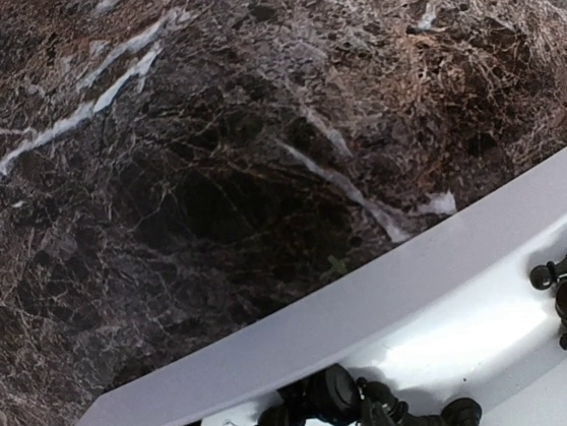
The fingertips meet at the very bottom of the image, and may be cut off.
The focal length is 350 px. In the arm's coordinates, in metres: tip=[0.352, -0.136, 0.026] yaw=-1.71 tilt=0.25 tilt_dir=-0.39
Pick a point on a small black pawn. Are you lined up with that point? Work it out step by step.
Small black pawn: pixel (461, 415)
Going straight down, the gripper lands at: (321, 392)
Offset right in the picture ≈ 0.047 m
Offset up in the picture ≈ -0.011 m
Picture right, in the arm's axes = (cos(yaw), sin(yaw)) = (cos(-1.71), sin(-1.71)) = (-0.139, -0.990)
Picture up, in the arm's axes = (-sin(yaw), cos(yaw)) = (0.990, -0.139)
Move = offset right * picture right + offset up * picture up = 0.047 * (-0.139, -0.990) + (-0.011) * (0.990, -0.139) = (-0.017, -0.045) m
New position = tip + move = (0.352, -0.136) + (-0.017, -0.045) = (0.335, -0.181) m
Distance to move = sqrt((-0.017)^2 + (-0.045)^2) = 0.048 m
Lined up (within 0.02 m)? 0.048 >= 0.02, so no
